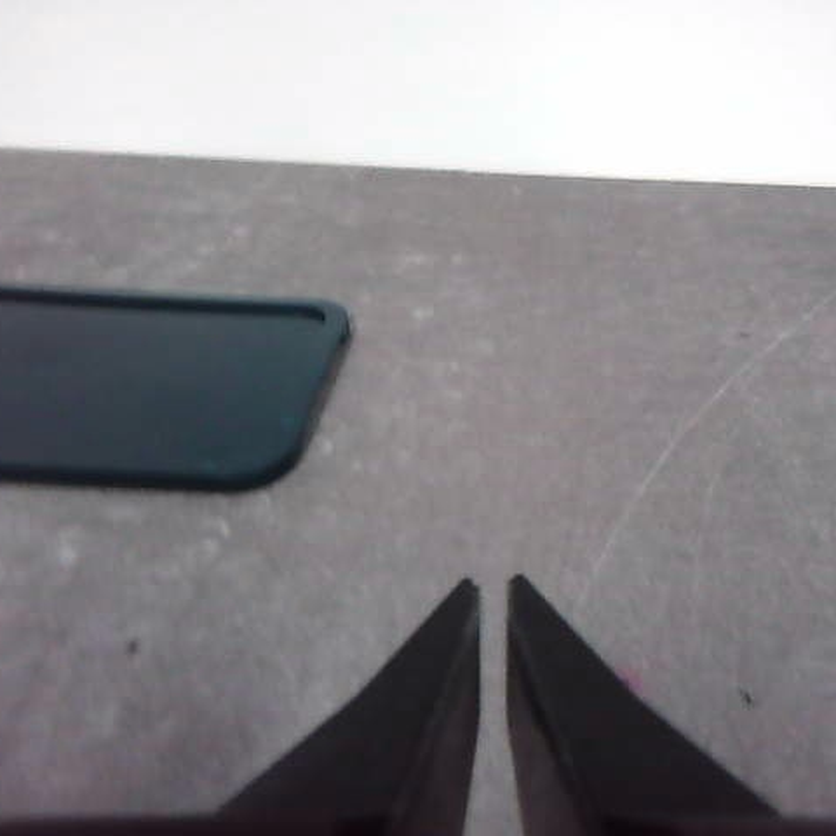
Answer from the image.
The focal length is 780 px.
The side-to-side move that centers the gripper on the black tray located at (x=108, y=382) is 0.182 m to the left.
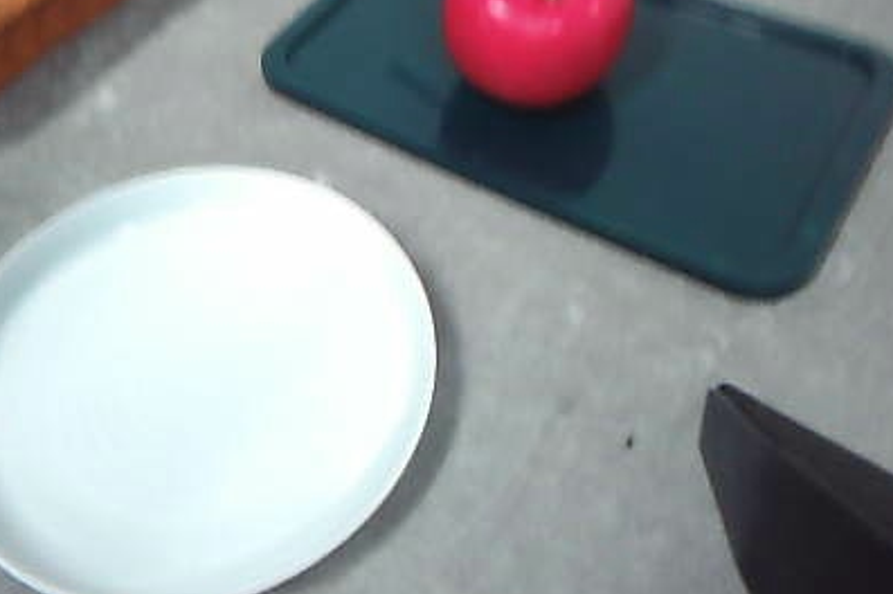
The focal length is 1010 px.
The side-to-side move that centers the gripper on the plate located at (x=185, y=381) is 0.055 m to the left.
